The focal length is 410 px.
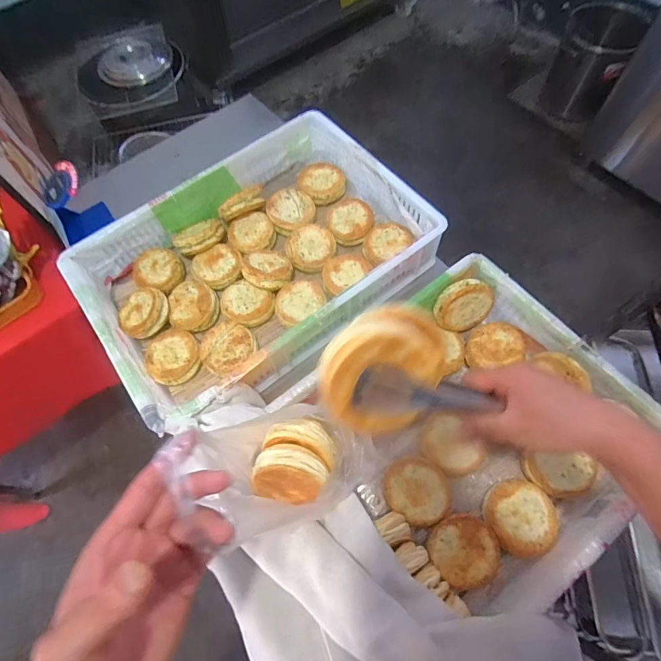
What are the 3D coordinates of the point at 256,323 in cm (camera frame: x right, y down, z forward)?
(-13.8, -1.3, 76.2)

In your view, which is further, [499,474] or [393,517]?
[499,474]

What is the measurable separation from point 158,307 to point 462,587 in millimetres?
663

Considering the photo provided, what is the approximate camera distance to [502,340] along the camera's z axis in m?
0.701

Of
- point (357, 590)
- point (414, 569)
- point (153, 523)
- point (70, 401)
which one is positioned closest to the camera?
point (153, 523)

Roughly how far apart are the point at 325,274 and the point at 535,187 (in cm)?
157.7

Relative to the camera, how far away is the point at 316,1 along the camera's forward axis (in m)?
2.191

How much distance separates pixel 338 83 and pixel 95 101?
1.304 metres

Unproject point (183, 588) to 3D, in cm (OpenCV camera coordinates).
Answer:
(-10.6, 18.6, 29.4)

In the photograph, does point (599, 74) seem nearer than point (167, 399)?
No

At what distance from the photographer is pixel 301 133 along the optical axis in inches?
34.35

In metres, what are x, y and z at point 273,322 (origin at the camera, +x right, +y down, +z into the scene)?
(-0.109, -0.015, 0.787)

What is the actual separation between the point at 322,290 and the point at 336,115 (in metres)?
1.882

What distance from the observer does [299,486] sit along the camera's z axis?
1.616ft

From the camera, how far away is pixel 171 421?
60.5 centimetres

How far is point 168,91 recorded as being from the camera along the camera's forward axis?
1777 mm

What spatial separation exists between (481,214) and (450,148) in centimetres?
35.9

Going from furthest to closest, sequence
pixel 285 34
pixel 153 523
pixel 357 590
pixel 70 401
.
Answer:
pixel 285 34 → pixel 70 401 → pixel 357 590 → pixel 153 523

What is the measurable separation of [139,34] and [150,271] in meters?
1.647

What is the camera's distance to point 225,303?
0.771m

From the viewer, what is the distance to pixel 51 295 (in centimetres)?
101.4

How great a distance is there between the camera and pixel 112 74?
5.596 feet
